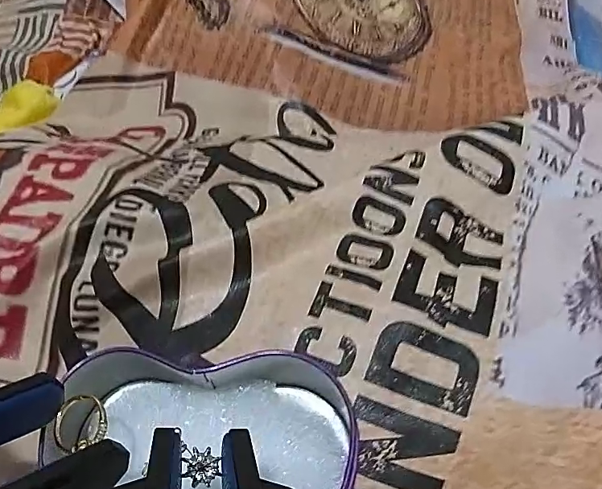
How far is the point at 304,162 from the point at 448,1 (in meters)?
0.285

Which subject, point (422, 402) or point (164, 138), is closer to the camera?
point (422, 402)

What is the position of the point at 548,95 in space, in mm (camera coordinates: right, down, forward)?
(212, -130, 370)

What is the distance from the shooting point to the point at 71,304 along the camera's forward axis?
198mm

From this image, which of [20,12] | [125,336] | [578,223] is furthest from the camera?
[20,12]

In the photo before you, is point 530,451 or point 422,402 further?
point 422,402

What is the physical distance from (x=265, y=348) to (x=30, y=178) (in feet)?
0.511

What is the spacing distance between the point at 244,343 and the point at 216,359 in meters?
0.013

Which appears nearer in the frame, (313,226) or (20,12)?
(313,226)

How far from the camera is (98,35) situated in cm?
73.8

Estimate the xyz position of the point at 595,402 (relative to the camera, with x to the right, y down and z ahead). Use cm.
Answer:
(11.1, 5.0, 15.2)

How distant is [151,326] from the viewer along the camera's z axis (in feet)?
0.635

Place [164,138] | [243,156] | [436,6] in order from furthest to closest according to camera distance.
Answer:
[436,6], [164,138], [243,156]

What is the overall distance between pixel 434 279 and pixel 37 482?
0.527 feet

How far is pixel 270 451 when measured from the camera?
0.142 meters

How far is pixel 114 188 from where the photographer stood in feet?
0.741

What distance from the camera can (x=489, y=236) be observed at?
21.4 cm

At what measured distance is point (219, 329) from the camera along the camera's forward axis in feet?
0.633

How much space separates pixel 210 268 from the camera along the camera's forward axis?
0.201 meters

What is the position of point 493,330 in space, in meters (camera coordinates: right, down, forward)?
(0.078, 0.031, 0.185)

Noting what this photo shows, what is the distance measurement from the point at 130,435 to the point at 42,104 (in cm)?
36.2

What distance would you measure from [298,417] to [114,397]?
0.065 m

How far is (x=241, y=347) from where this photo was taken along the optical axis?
0.188 m
